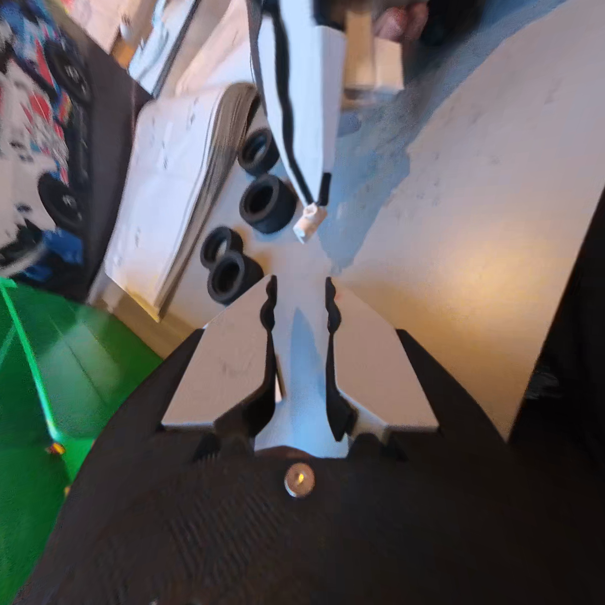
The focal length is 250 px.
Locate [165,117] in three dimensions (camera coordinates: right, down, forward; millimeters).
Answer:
(-164, -221, 303)

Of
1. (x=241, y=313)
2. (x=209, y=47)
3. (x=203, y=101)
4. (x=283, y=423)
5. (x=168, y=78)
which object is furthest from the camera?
(x=168, y=78)

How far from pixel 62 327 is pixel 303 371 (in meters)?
0.20

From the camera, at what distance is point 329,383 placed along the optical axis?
7.4cm

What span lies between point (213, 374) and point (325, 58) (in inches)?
5.05

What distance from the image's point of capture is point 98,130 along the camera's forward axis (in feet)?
1.12

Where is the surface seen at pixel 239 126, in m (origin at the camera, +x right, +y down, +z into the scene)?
(-0.065, -0.182, 0.263)

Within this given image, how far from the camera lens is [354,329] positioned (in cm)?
9.4

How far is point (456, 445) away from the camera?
0.06m

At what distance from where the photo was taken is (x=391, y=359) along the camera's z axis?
8.2 cm

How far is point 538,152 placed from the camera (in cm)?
12.8

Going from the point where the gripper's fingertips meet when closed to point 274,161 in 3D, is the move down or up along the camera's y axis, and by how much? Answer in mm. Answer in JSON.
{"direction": "up", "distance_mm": 113}

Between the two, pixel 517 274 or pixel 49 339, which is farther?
pixel 49 339

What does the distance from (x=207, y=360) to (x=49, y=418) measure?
8.9 cm

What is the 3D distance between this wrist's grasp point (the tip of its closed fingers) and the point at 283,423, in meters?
0.10

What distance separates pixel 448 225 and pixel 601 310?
0.08 m

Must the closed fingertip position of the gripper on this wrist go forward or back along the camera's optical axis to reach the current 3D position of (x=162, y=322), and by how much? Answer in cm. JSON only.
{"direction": "forward", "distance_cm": 11.6}

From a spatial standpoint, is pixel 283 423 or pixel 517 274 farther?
pixel 283 423

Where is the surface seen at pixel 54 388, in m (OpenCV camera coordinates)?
(-0.124, 0.043, 0.127)

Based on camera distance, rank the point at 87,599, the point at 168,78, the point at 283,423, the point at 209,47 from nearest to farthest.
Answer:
the point at 87,599 < the point at 283,423 < the point at 209,47 < the point at 168,78

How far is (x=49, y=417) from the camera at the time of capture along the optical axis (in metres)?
0.11

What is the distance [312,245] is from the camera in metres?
0.19

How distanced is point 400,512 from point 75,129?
49.3 centimetres

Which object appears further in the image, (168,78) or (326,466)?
(168,78)

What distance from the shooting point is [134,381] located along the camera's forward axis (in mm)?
176

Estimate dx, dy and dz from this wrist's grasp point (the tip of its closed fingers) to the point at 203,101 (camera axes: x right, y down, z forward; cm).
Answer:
(-10.1, -18.9, 10.6)

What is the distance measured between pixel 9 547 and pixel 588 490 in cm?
43.5
